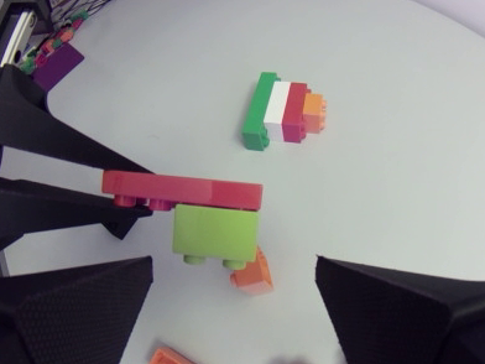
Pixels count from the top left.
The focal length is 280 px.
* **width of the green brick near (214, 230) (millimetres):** 18
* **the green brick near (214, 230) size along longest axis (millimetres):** 30
